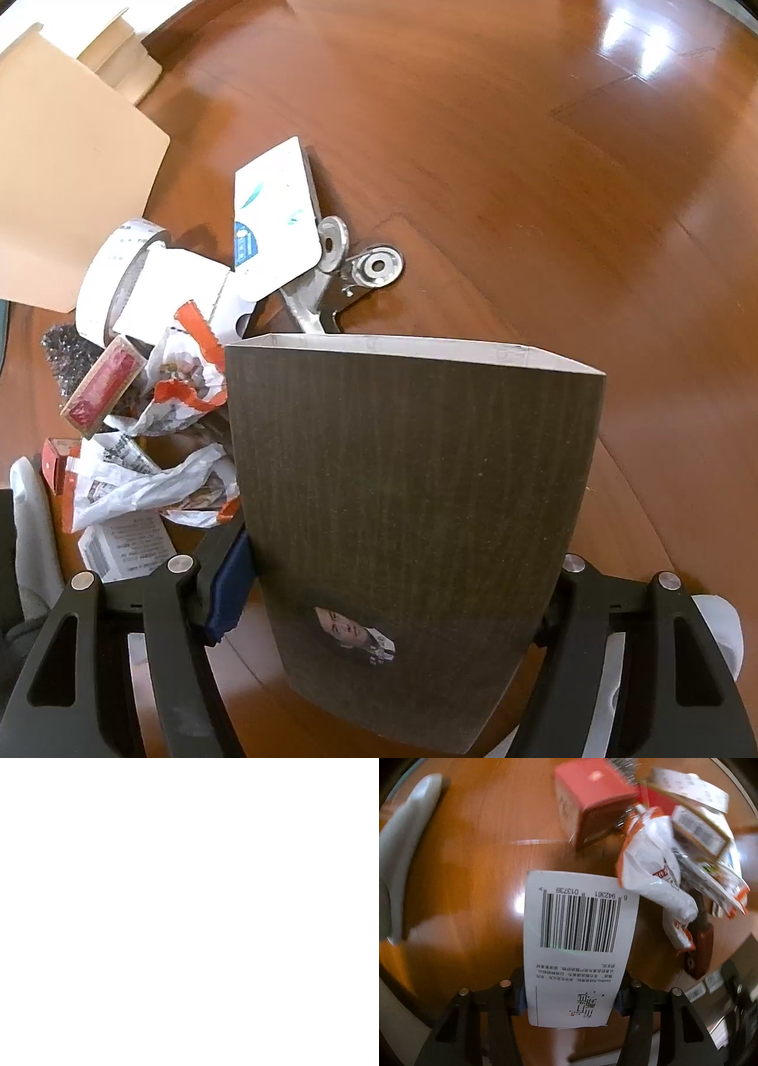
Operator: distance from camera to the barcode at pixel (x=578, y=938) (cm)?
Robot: about 7.0 cm
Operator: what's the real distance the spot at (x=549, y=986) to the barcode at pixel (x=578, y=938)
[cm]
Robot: about 3.3 cm
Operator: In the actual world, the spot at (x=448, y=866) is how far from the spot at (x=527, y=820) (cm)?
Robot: about 11.1 cm
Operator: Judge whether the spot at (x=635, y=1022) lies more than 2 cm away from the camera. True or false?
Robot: true
